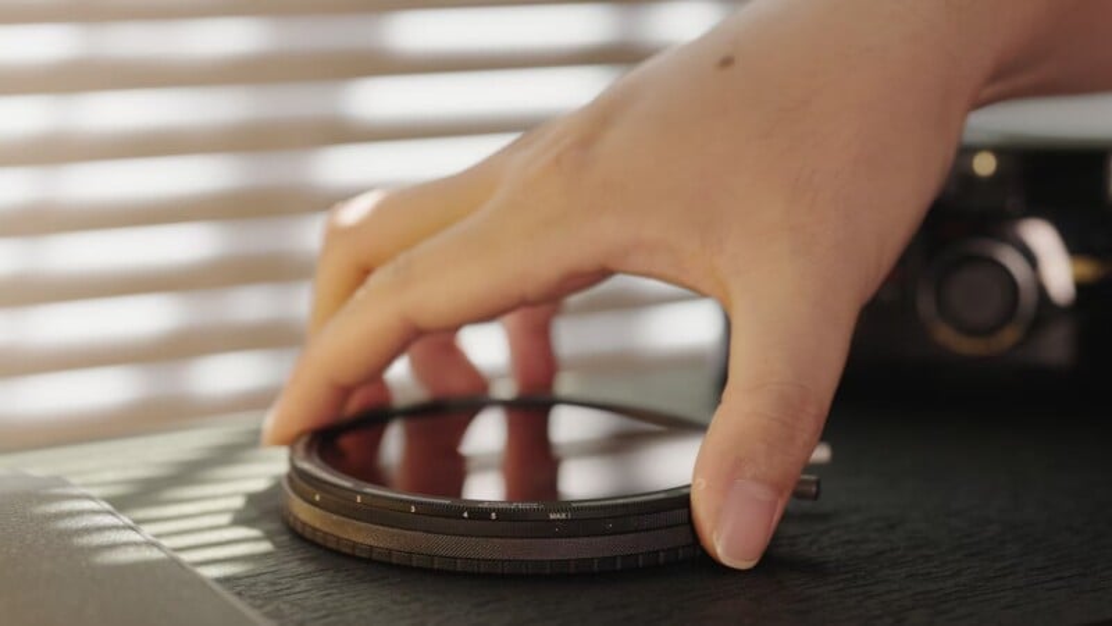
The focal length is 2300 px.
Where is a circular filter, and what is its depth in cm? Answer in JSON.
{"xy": [501, 484], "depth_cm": 40.2}
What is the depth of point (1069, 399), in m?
0.513
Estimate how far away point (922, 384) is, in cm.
51.7
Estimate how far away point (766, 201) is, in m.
0.395
